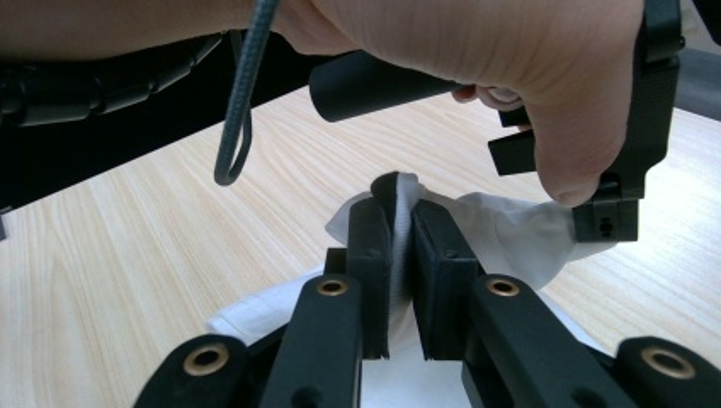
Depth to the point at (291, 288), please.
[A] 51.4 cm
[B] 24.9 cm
B

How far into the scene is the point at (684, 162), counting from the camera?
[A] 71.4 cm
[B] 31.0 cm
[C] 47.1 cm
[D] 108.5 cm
B

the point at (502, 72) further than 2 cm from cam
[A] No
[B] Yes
B

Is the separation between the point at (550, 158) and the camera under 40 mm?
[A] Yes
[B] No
B

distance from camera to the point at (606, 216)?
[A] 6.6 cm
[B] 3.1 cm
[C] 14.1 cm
C

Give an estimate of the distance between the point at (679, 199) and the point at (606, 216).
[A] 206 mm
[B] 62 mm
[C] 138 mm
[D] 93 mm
A

